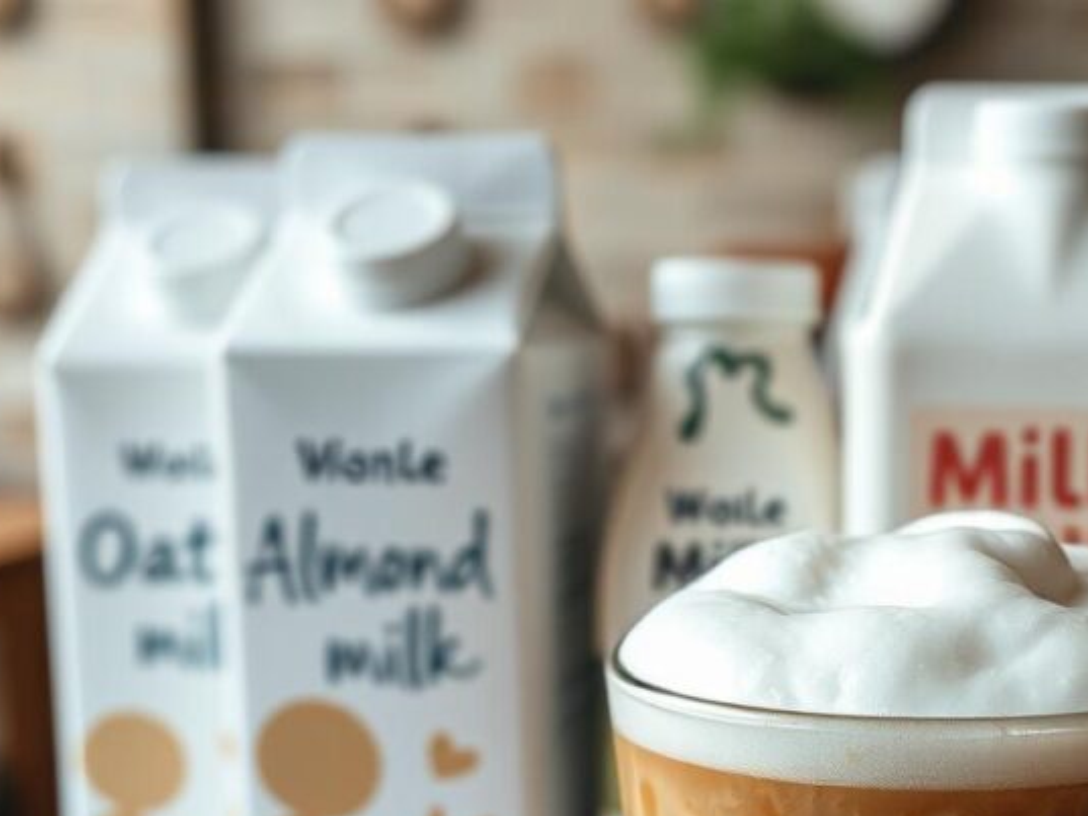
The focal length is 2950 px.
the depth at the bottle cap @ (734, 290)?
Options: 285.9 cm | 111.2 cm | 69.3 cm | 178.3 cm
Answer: 69.3 cm
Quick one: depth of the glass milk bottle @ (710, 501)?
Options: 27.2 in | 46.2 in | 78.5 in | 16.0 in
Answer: 27.2 in
